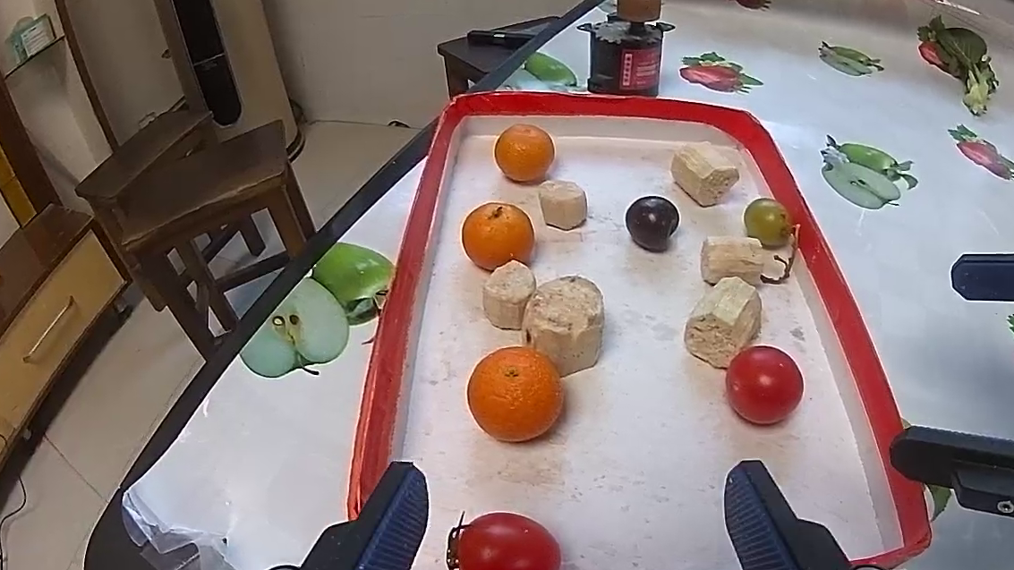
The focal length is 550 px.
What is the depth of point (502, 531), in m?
0.164
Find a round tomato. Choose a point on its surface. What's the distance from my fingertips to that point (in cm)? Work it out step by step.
Where the fingertips would meet: pixel (573, 470), depth ≈ 13.1 cm
Round tomato: pixel (763, 376), depth ≈ 20.5 cm
Forward = object depth − fingertip depth = 20.5 − 13.1 = 7.4 cm
Right of the fingertips ≈ 7.4 cm
Down from the fingertips ≈ -1.6 cm
Straight-line distance = √(forward² + right² + down²) = √(7.4² + 7.4² + (-1.6)²) = 10.6 cm
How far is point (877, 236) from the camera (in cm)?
30.7
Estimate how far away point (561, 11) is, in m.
1.395
